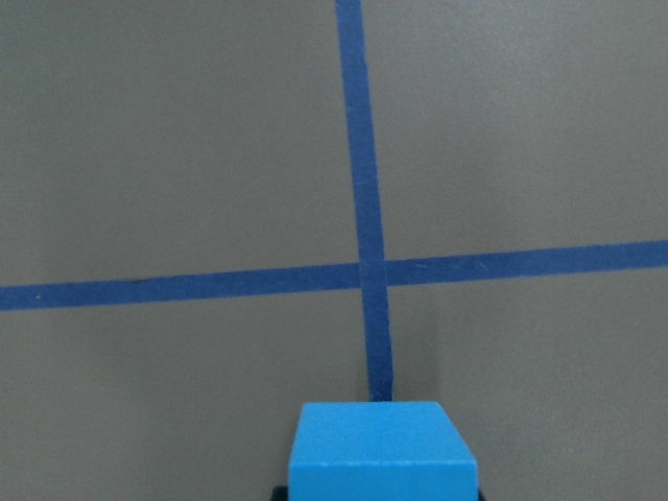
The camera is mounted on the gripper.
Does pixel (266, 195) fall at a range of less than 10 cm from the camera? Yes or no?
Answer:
No.
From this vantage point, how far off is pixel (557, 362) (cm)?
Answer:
The depth is 18.2 cm.
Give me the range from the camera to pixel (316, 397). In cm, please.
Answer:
Maybe 18.8 cm.
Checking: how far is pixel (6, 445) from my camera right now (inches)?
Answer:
Roughly 7.8 in.
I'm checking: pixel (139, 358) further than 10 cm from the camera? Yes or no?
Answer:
Yes.
